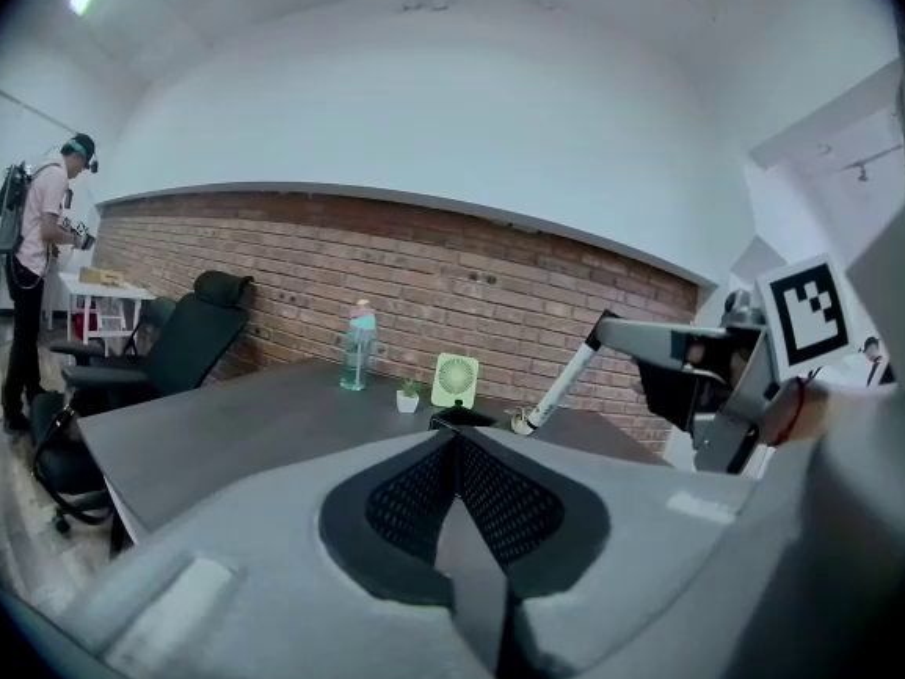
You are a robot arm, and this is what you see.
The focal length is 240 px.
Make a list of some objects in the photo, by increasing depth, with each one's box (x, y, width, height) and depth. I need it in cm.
- small potted plant: [397, 379, 23, 35]; 62.7 cm
- clear plastic bottle: [340, 300, 36, 90]; 67.9 cm
- green square fan: [431, 353, 47, 56]; 74.4 cm

